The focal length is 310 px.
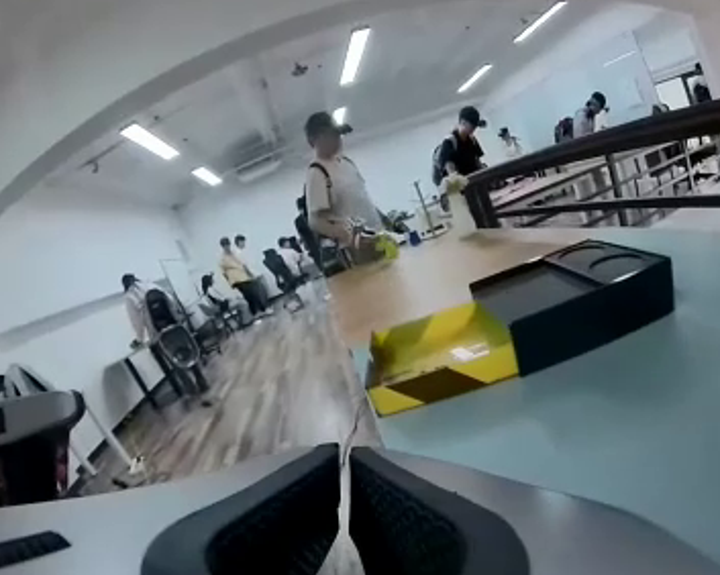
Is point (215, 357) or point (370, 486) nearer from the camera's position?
point (370, 486)

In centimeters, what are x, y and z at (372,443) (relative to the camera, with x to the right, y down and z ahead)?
(6.4, 75.9, 140.1)

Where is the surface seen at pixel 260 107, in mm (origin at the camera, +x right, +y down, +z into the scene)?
(-1505, -2772, 4191)

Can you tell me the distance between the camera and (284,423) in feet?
6.15

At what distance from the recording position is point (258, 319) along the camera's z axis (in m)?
5.03

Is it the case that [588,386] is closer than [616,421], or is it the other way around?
[616,421]

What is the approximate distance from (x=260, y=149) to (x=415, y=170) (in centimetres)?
276.2

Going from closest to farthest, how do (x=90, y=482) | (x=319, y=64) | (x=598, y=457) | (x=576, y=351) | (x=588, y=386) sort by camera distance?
1. (x=598, y=457)
2. (x=588, y=386)
3. (x=576, y=351)
4. (x=90, y=482)
5. (x=319, y=64)

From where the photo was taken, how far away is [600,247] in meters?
0.43

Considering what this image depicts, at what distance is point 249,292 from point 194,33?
3.98m

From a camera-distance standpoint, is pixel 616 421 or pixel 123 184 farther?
pixel 123 184

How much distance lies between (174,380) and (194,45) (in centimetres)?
320.2

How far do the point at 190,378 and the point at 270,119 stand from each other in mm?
4206

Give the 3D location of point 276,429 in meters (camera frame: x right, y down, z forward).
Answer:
(-0.537, 0.921, 1.845)

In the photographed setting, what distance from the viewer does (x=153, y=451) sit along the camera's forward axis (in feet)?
6.50

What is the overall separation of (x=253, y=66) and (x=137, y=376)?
155.14 inches

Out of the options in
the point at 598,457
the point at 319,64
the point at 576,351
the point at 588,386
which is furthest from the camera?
the point at 319,64

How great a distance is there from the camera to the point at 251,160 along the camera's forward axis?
16.481 feet

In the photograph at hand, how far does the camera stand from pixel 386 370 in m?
0.50

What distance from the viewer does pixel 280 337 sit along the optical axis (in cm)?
375.5

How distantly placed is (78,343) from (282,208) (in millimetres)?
3716

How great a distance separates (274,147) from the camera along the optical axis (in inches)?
200.44

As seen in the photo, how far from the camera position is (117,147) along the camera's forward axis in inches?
116.51
